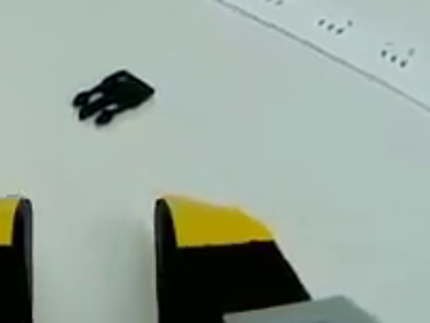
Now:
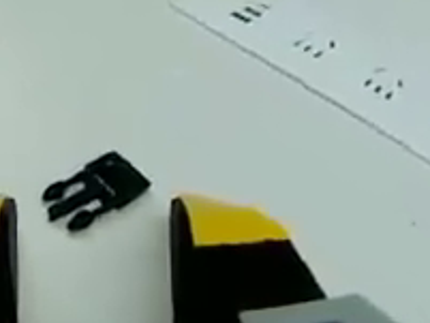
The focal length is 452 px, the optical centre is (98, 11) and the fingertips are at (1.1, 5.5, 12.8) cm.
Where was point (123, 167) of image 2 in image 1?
[132, 81]
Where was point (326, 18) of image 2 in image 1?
out of view
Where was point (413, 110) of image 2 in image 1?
[369, 44]
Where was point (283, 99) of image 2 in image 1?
[254, 35]
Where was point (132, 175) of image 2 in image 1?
[139, 86]
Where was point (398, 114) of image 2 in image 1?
[356, 48]
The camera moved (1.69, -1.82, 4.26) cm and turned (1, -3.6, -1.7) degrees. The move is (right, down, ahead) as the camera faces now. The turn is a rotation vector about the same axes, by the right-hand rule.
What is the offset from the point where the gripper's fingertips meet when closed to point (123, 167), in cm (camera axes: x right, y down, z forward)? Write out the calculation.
Match in image 1: (132, 81)
Lens distortion: too large to triangulate
Depth ≈ 14.6 cm
Right of the camera ≈ 0.8 cm
Down from the camera ≈ 5.3 cm
Offset = (right, down, depth) − fingertips = (0.8, 5.3, 14.6) − (1.1, 5.5, 12.8) = (-0.3, -0.2, 1.8) cm
Between the fingers? no
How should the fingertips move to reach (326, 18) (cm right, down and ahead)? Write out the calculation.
Match in image 1: out of view, so can't triangulate
Depth ≈ 23.2 cm
Right of the camera ≈ 12.9 cm
Down from the camera ≈ 0.4 cm
Offset = (right, down, depth) − fingertips = (12.9, 0.4, 23.2) − (1.1, 5.5, 12.8) = (11.8, -5.1, 10.4) cm
Between the fingers? no
